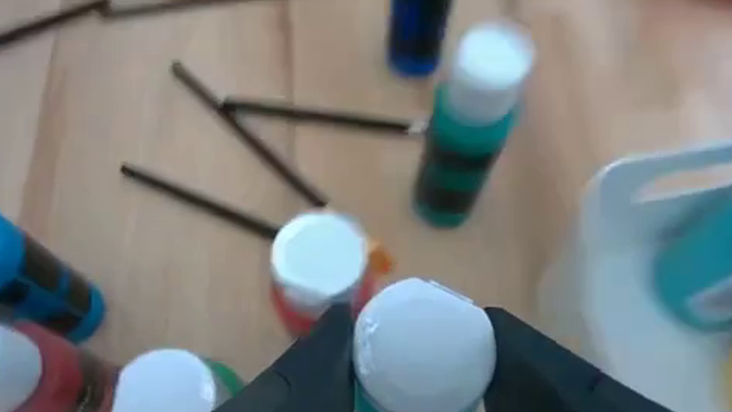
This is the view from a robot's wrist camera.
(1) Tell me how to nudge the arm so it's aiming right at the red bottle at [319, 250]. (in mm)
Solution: 28mm to the left, 11mm up
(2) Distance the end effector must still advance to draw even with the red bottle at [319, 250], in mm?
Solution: 39mm
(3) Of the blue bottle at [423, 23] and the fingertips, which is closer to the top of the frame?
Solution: the blue bottle at [423, 23]
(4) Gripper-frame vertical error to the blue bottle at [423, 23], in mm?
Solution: 84mm up
